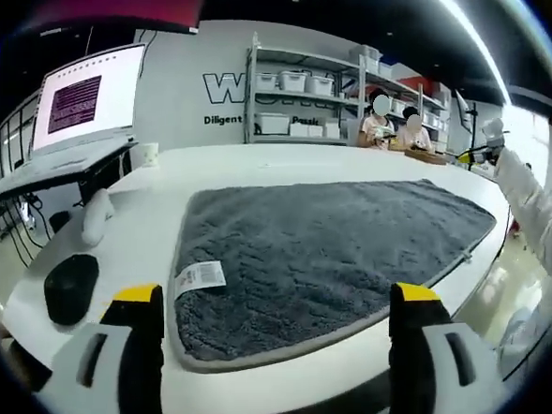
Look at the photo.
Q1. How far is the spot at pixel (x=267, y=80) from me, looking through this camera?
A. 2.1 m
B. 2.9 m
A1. A

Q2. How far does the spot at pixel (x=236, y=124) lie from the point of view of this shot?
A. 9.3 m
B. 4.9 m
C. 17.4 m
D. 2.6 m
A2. D

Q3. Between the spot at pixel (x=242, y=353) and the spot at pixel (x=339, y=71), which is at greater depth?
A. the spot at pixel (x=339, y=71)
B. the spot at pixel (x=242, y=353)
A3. A

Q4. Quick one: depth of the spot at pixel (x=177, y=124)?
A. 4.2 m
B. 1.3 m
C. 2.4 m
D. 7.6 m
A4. C

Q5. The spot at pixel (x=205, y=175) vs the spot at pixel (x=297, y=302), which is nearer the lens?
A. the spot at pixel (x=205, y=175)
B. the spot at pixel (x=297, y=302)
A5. B

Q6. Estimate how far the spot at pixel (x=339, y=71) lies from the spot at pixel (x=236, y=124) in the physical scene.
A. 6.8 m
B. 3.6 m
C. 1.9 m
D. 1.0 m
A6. C

